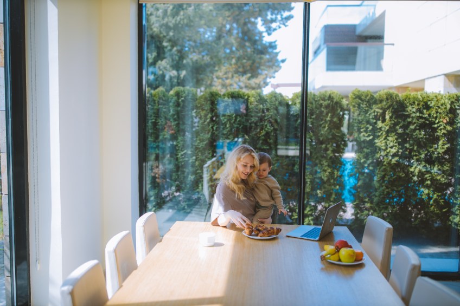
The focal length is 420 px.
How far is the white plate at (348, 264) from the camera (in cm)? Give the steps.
Edge pixels: (326, 261), (365, 259)
Actual span ≈ 21.4 cm
Apparent span = √((365 − 326)² + (261 − 259)²) = 39 px
Distance from the camera = focal length × actual span / apparent span = 420 × 21.4 / 39 = 230.5 cm
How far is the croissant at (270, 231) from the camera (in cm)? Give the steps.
Edge pixels: (258, 234), (281, 230)
Actual span ≈ 16.3 cm
Apparent span = √((281 − 258)² + (234 − 230)²) = 23 px
Distance from the camera = focal length × actual span / apparent span = 420 × 16.3 / 23 = 297.7 cm
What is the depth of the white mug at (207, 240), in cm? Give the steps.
Edge pixels: (199, 239), (215, 239)
Actual span ≈ 10.4 cm
Apparent span = 215 − 199 = 16 px
Distance from the camera = focal length × actual span / apparent span = 420 × 10.4 / 16 = 273.0 cm
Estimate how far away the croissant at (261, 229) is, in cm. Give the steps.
Edge pixels: (255, 233), (266, 226)
Actual span ≈ 9.3 cm
Apparent span = √((266 − 255)² + (233 − 226)²) = 13 px
Distance from the camera = focal length × actual span / apparent span = 420 × 9.3 / 13 = 300.5 cm
